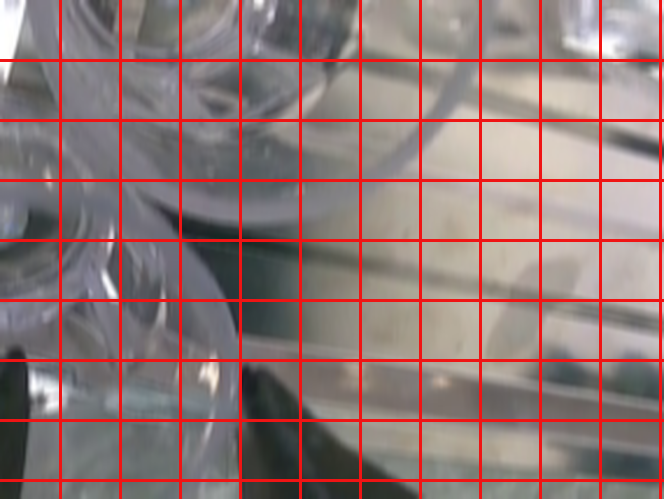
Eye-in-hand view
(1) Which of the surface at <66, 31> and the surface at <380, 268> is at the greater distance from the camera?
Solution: surface at <380, 268>
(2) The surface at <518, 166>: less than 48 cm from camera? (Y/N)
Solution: Y
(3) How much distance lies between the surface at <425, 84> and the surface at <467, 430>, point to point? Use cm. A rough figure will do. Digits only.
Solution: 9
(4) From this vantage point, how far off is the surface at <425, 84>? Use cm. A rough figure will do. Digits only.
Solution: 21
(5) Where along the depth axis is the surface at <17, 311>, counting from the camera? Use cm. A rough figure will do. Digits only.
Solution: 19
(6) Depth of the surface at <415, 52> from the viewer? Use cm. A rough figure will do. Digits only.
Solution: 21
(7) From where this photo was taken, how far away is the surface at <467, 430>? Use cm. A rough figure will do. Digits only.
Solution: 24
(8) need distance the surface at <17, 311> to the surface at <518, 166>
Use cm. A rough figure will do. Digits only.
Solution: 12
